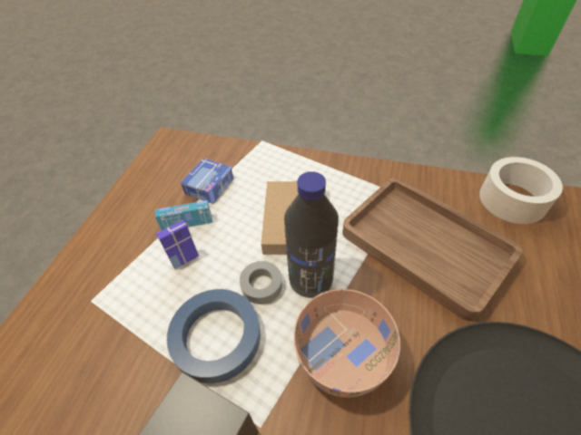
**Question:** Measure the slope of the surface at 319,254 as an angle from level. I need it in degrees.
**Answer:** 90

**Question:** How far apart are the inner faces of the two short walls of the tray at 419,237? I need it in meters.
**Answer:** 0.20

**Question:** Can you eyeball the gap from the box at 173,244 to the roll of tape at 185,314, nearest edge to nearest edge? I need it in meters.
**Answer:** 0.07

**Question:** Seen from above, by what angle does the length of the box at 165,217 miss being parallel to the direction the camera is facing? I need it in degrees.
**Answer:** 81

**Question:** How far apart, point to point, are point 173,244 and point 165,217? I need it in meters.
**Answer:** 0.07

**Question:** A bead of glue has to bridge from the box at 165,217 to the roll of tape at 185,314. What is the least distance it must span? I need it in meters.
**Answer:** 0.14

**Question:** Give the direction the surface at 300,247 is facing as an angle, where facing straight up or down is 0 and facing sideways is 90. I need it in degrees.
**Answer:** 90

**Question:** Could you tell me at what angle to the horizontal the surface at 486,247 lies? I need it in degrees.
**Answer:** 0

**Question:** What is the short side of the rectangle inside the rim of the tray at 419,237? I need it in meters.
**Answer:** 0.12

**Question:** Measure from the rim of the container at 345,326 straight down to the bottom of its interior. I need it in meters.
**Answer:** 0.04

